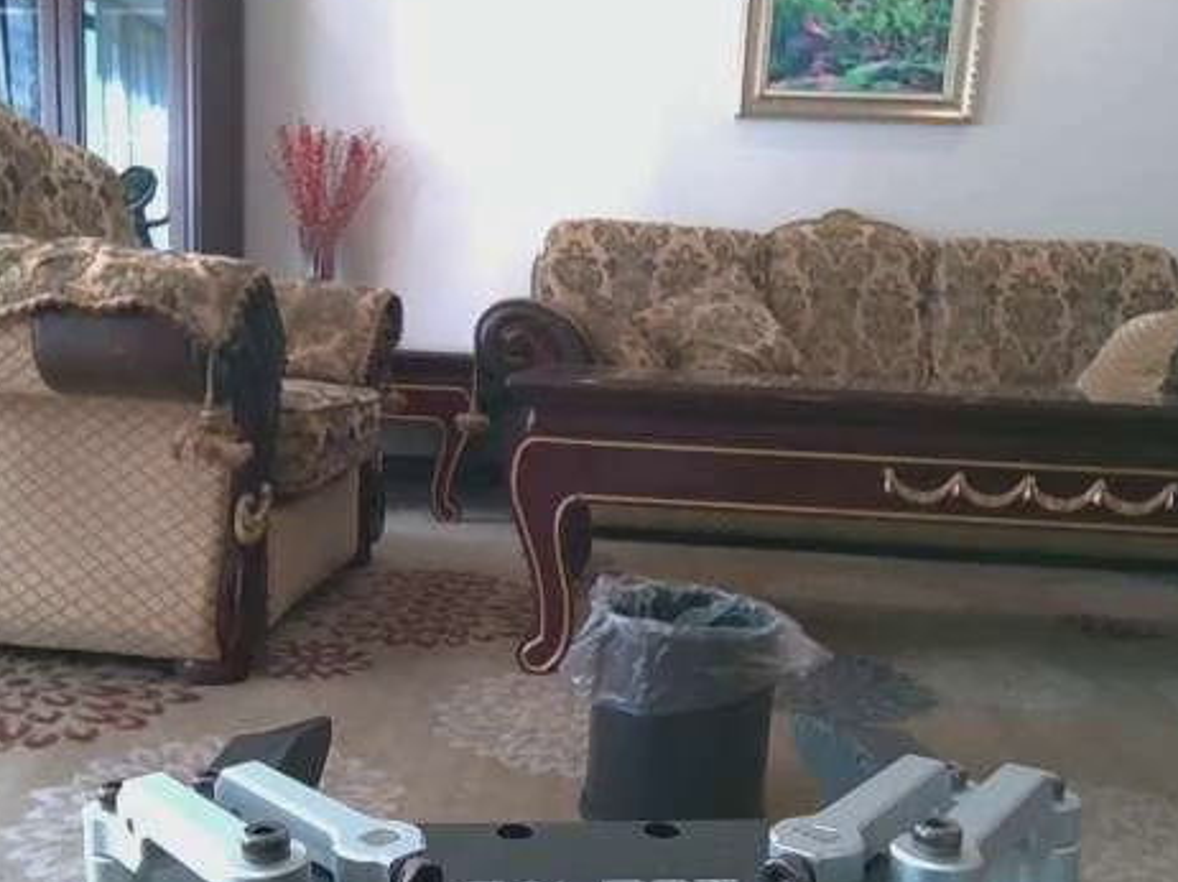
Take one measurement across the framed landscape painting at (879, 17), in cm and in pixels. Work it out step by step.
Real size ≈ 76.4 cm
Edges: (747, 14), (982, 21)
Size in pixels = √((982 − 747)² + (21 − 14)²) = 235 px
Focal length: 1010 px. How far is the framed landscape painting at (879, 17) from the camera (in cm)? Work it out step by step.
Distance from the camera = focal length × real size / size in pixels = 1010 × 76.4 / 235 = 328.4 cm
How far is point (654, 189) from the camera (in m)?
3.490
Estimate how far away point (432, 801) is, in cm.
122.2
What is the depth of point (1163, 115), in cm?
327.6
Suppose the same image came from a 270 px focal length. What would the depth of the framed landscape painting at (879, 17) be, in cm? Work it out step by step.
Distance from the camera = focal length × real size / size in pixels = 270 × 76.4 / 235 = 87.8 cm
